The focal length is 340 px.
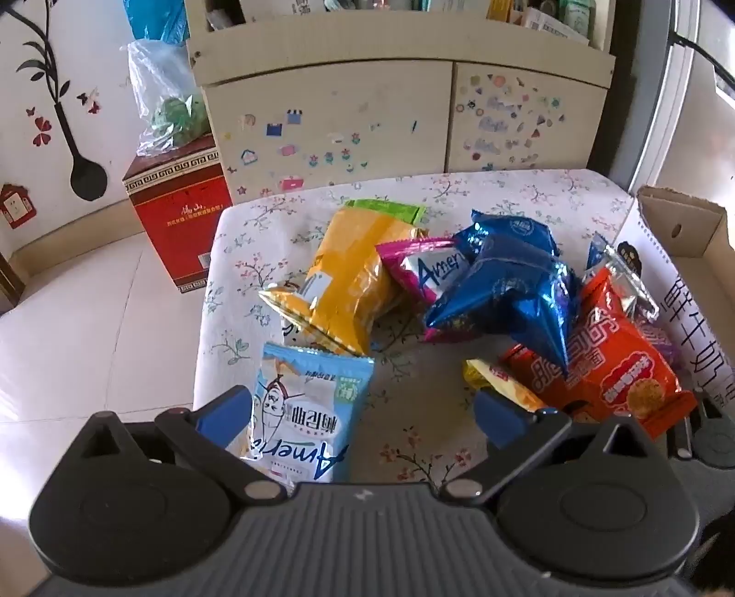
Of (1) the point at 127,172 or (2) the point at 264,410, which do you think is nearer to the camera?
(2) the point at 264,410

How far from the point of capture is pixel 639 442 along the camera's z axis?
0.063 meters

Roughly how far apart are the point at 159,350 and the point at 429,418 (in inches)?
22.85

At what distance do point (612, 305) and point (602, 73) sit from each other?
1.320 ft

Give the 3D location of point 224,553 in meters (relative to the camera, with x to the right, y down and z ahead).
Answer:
(-0.022, 0.039, 0.041)

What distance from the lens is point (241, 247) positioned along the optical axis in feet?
1.054

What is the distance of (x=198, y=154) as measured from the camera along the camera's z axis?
0.473 meters

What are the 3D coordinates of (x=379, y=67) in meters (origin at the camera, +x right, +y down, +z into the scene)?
(0.016, -0.247, 0.289)

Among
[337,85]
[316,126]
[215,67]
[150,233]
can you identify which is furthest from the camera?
[150,233]

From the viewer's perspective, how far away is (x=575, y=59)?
293mm

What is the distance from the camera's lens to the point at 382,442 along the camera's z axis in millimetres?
191

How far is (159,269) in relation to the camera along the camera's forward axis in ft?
2.380

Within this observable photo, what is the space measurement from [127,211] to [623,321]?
106.7cm

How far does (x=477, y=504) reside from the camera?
0.183 feet

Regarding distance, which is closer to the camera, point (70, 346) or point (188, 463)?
point (188, 463)

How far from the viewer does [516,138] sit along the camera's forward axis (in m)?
0.382

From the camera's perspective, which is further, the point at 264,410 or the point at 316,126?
the point at 316,126

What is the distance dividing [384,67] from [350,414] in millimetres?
327

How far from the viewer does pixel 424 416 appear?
0.201 m

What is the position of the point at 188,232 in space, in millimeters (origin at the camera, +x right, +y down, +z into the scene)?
(-327, -141, 568)

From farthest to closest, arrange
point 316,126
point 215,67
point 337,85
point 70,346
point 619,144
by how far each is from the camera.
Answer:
1. point 70,346
2. point 619,144
3. point 316,126
4. point 337,85
5. point 215,67

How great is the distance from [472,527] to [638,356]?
167 millimetres

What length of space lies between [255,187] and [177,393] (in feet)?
1.262
